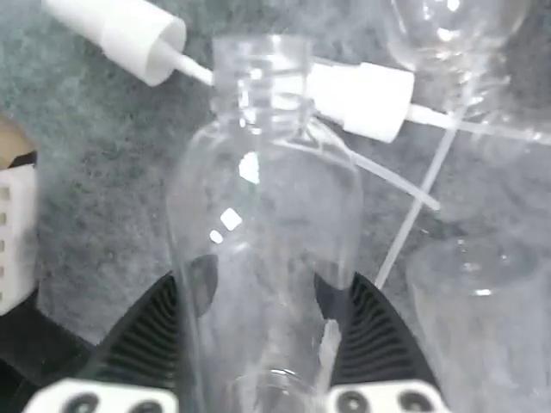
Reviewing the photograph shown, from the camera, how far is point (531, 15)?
0.12m

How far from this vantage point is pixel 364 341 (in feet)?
0.32

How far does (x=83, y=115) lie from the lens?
0.14m

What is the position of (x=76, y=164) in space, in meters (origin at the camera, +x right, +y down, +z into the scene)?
(-0.079, -0.016, 0.148)

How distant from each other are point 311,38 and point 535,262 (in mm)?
117

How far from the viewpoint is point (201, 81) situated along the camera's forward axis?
5.40 inches

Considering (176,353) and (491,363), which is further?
(491,363)

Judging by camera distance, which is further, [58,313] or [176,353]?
[58,313]

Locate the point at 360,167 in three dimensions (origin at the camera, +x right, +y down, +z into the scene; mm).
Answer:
(28, -15, 142)

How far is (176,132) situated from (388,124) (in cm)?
7.6

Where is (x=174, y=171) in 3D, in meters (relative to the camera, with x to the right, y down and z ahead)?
(-0.041, -0.013, 0.146)

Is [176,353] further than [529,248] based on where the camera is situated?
No

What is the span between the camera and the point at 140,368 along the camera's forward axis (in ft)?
0.28

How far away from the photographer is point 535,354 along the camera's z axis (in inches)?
6.24

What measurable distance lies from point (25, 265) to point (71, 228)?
0.02 m

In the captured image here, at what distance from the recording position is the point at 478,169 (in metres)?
0.14

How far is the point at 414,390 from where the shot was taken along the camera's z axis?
0.08m

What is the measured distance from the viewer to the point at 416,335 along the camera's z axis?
159 millimetres

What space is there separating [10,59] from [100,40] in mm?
40

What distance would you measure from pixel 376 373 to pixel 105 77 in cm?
12.9

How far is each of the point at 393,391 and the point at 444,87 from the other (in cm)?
10.0
